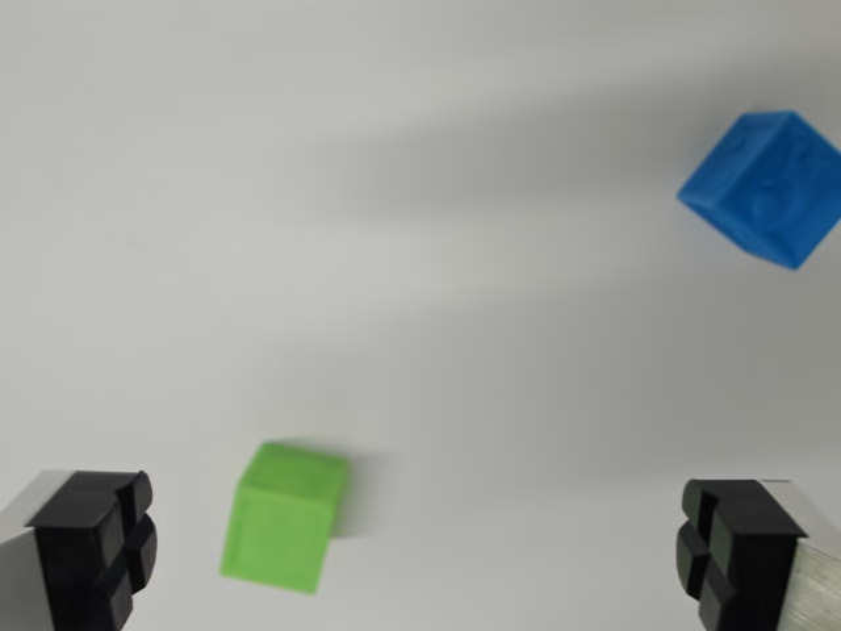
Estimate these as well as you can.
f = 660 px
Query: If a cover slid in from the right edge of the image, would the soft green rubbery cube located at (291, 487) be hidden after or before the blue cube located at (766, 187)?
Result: after
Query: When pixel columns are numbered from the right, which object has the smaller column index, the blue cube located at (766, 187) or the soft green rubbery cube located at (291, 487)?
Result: the blue cube
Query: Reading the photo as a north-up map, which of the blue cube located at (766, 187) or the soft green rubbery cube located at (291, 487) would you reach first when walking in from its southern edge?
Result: the soft green rubbery cube
